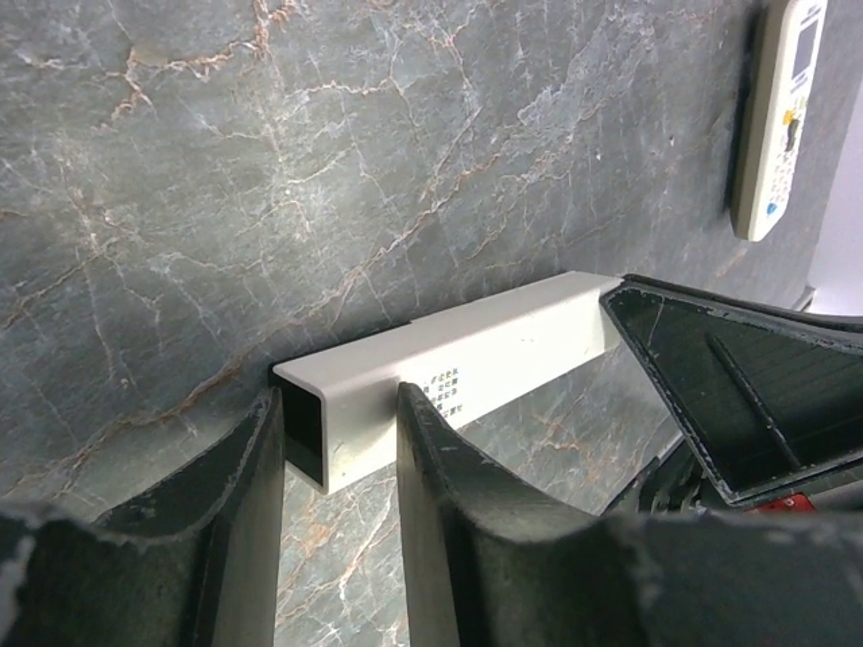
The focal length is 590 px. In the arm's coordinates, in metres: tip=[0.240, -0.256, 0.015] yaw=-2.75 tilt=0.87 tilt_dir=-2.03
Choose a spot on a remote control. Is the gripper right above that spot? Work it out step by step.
Remote control: pixel (790, 26)
Where the gripper would land: (341, 398)
Error right in the picture: about 0.286 m
Error up in the picture: about 0.107 m
Picture right, in the arm's axes = (cos(yaw), sin(yaw)) = (cos(-2.75), sin(-2.75)) = (-0.924, -0.382)
Picture up, in the arm's axes = (-sin(yaw), cos(yaw)) = (0.382, -0.924)
Move = error right * picture right + error up * picture up = 0.286 * (-0.924, -0.382) + 0.107 * (0.382, -0.924) = (-0.223, -0.208) m
New position = tip + move = (0.240, -0.256) + (-0.223, -0.208) = (0.017, -0.464) m
Distance to move = sqrt((-0.223)^2 + (-0.208)^2) = 0.305 m
Lined up (within 0.02 m)? 0.305 >= 0.02, so no
